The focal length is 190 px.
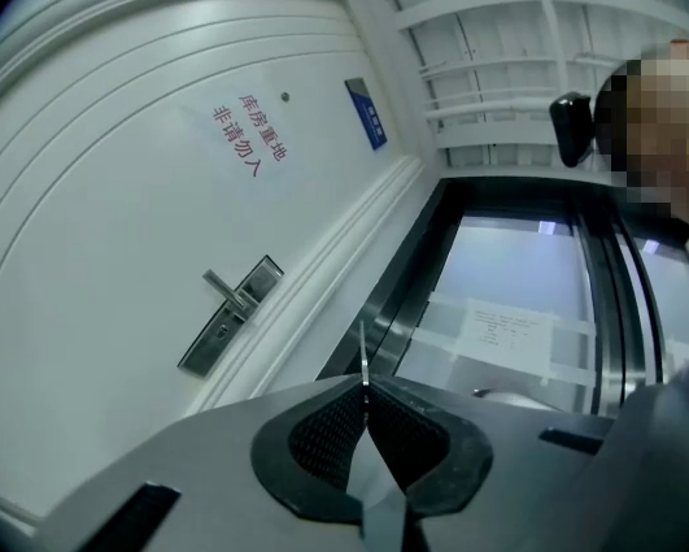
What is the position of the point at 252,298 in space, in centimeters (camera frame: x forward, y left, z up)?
(44.8, 22.1, -5.2)

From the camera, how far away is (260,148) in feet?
1.320

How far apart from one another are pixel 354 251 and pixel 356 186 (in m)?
0.236

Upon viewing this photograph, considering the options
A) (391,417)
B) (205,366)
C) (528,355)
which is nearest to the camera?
(391,417)

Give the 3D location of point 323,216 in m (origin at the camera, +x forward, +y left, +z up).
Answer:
(0.575, 0.063, 0.179)

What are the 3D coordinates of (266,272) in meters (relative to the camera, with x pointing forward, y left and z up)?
(0.468, 0.191, 0.010)

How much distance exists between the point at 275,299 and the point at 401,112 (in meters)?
0.929

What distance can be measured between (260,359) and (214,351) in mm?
108

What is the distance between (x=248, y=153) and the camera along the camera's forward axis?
15.25 inches

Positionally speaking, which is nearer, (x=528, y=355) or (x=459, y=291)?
(x=528, y=355)

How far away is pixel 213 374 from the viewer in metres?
0.391

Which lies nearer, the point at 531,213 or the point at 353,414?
the point at 353,414

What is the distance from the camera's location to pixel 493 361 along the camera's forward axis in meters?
0.483

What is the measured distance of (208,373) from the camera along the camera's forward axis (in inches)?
15.16

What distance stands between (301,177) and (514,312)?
0.817 meters

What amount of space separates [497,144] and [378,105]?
35.67 inches

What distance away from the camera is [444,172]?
3.935 feet

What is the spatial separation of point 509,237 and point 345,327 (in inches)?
35.04

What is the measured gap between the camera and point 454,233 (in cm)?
94.3

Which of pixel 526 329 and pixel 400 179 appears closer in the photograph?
pixel 526 329

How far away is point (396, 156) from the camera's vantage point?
79.1 centimetres

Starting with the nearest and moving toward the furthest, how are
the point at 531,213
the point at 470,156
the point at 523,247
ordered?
1. the point at 523,247
2. the point at 531,213
3. the point at 470,156

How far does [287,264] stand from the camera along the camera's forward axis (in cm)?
51.3
